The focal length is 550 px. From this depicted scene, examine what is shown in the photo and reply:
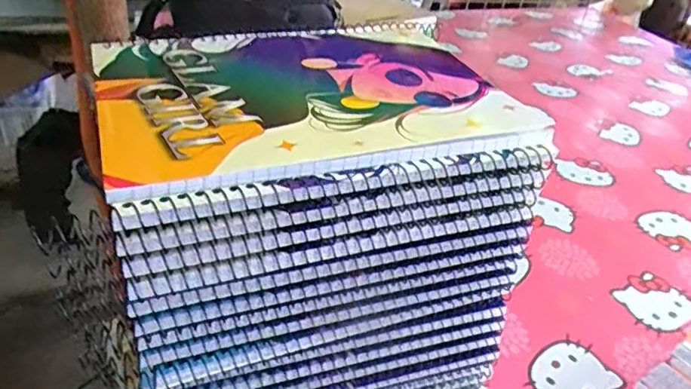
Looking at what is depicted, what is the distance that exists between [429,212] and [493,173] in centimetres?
3.4

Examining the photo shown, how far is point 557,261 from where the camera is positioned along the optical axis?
0.624 meters

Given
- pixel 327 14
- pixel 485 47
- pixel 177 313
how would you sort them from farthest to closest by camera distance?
pixel 485 47
pixel 327 14
pixel 177 313

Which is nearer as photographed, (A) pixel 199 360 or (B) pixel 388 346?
(A) pixel 199 360

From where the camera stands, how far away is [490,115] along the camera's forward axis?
0.268 metres

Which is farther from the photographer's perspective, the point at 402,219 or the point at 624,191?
the point at 624,191

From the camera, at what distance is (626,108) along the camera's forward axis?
1008mm

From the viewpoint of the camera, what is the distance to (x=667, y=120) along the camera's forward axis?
3.224 feet

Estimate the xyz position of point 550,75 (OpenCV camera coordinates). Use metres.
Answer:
(0.406, -0.237, 1.099)

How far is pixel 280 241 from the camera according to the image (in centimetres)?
22.8

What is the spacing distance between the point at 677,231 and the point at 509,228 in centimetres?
52.3

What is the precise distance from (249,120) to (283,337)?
10.5 centimetres

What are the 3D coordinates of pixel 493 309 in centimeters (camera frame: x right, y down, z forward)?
(8.4, 6.5, 31.5)

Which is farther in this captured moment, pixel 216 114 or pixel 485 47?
pixel 485 47

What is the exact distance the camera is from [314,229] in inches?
9.12

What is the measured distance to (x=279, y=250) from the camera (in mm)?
231

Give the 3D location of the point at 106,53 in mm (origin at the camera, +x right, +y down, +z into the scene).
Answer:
(-122, -72, 283)

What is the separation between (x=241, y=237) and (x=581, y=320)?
44.7cm

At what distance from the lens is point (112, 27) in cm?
70.1

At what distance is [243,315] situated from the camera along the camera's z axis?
0.815ft

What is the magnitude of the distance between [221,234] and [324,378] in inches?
4.79

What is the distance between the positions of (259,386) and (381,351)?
2.63 inches

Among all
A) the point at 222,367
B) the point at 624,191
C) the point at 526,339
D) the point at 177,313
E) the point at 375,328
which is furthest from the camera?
the point at 624,191
